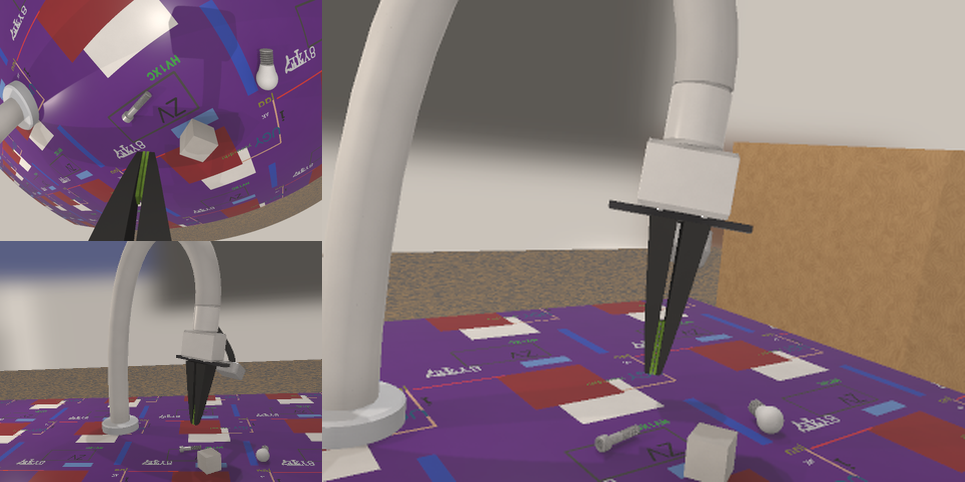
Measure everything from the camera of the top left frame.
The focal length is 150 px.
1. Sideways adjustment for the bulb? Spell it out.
eleven centimetres right
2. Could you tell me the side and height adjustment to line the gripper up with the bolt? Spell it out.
one centimetre left, then two centimetres up
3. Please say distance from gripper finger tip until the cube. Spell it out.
six centimetres
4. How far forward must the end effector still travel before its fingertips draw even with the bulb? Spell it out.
three centimetres
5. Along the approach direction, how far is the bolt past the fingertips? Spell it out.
five centimetres
